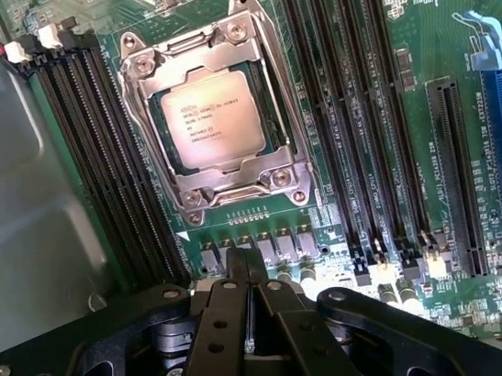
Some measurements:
The breadth of the cpu is about 4.3 cm.
From where the picture was taken, the green motherboard is about 14.5 cm away.
